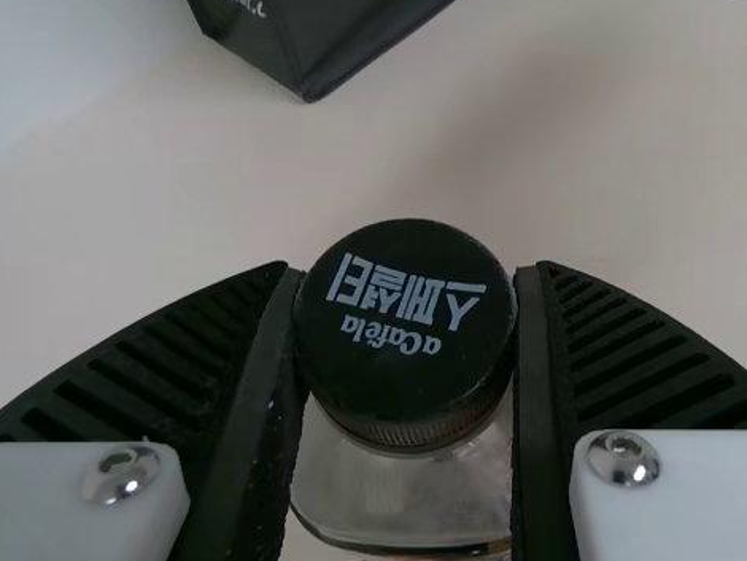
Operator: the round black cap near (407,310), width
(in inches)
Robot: That'd be about 1.5in.
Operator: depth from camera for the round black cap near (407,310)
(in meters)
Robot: About 0.110m.
